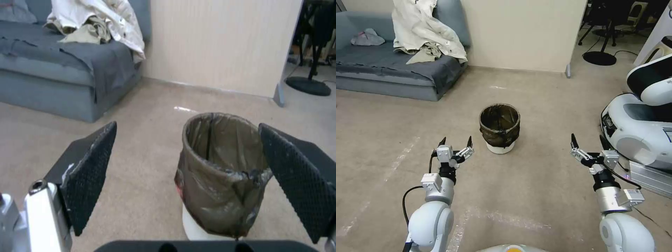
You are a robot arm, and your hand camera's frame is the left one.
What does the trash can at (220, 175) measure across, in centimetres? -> 23.6
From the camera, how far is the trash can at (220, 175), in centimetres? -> 35.5
